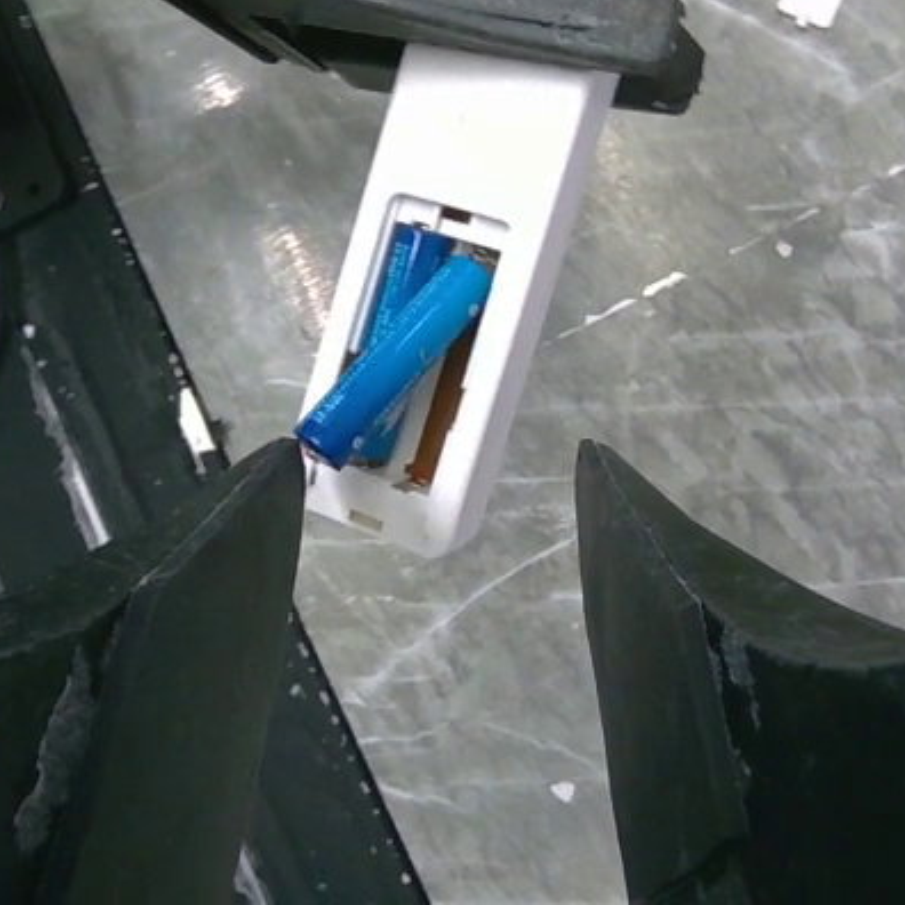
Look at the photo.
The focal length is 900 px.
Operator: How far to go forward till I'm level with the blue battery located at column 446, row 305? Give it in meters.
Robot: 0.027 meters
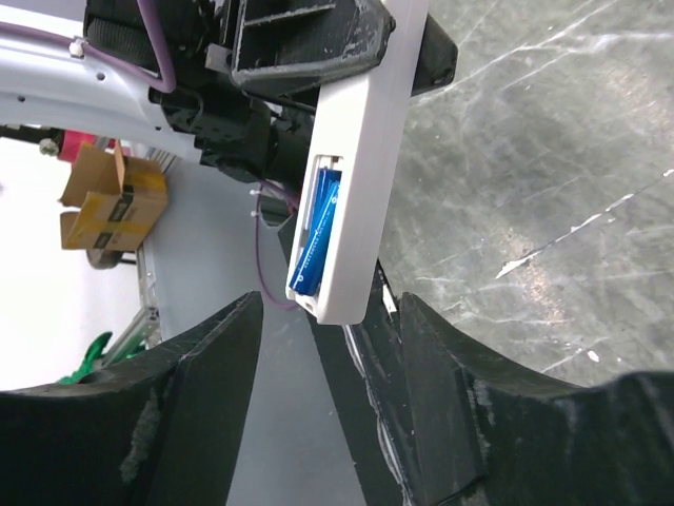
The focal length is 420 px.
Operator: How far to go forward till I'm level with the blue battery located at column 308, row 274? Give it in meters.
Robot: 0.013 meters
